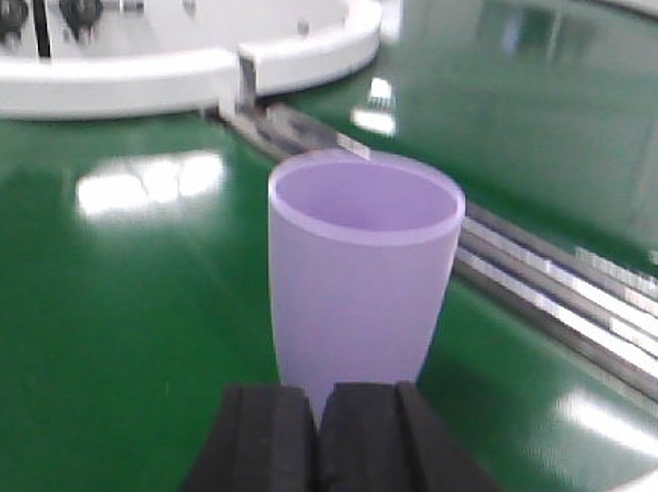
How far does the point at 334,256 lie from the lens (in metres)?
0.263

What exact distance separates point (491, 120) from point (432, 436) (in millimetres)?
633

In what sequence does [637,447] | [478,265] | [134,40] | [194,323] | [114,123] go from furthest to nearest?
[134,40] > [114,123] > [478,265] > [194,323] > [637,447]

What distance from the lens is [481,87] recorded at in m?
0.789

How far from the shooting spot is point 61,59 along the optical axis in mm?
1101

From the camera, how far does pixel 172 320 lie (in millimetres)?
385

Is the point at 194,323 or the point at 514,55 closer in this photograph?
the point at 194,323

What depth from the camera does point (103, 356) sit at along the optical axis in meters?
0.355

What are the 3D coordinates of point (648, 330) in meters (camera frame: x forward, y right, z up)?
(0.413, 0.172, -0.046)

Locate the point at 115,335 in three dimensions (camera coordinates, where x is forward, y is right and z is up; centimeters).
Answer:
(37.0, -10.5, -4.4)

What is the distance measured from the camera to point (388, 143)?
24.91 inches

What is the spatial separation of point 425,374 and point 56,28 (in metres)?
0.920

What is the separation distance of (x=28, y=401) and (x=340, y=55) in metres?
0.522

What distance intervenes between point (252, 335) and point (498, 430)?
0.127 m

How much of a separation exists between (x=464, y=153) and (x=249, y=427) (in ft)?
1.787

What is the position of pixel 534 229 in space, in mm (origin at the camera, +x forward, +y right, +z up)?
(511, 138, 11)

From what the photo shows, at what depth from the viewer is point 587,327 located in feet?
1.350

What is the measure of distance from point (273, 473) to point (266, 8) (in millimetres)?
1060

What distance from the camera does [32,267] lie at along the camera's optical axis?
1.377 ft

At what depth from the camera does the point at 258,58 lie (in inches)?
26.92

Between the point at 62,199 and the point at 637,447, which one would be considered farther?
the point at 62,199

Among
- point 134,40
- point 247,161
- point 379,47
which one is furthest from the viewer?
point 134,40

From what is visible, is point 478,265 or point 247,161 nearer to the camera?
point 478,265
